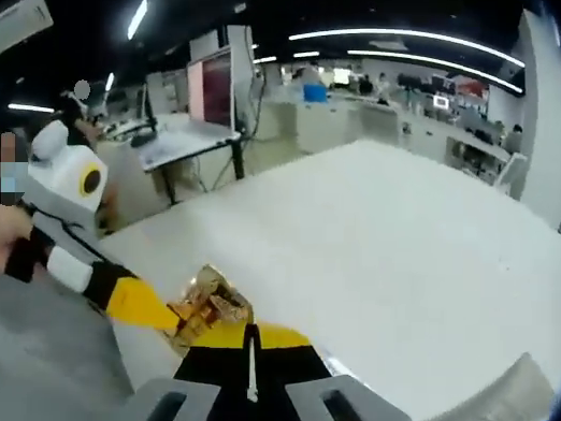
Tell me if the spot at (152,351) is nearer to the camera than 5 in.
No
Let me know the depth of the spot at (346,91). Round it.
Approximately 4.36 m
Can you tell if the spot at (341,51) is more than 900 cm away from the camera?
No
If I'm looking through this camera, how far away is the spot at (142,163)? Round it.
Approximately 0.47 m
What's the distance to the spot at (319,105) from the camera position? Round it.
Approximately 2.51 m
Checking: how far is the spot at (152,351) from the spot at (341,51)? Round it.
Approximately 5.50 m
